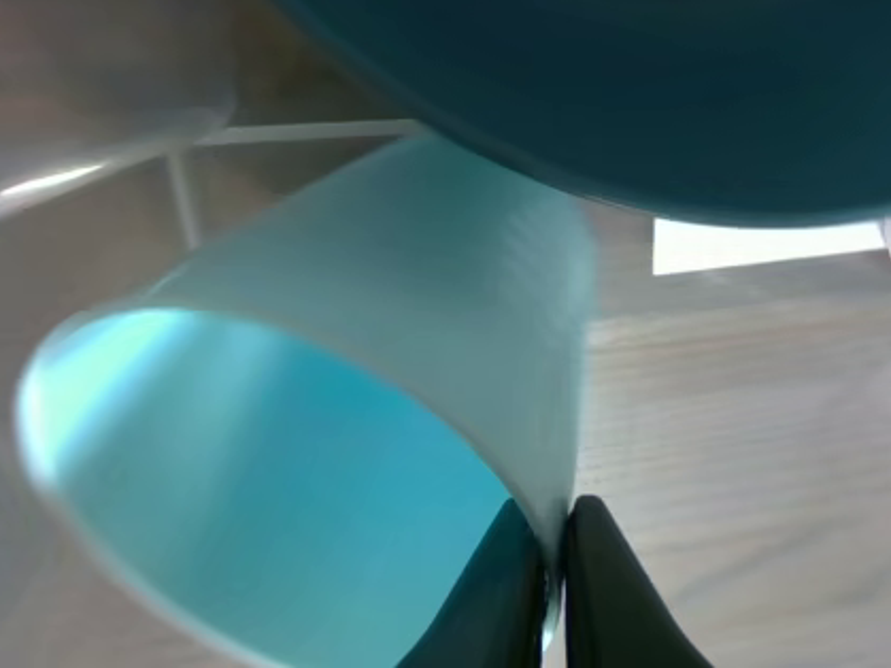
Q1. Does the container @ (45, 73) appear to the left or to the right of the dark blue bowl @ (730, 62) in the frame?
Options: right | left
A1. left

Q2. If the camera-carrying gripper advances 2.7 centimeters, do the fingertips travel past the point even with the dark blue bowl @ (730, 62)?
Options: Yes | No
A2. No

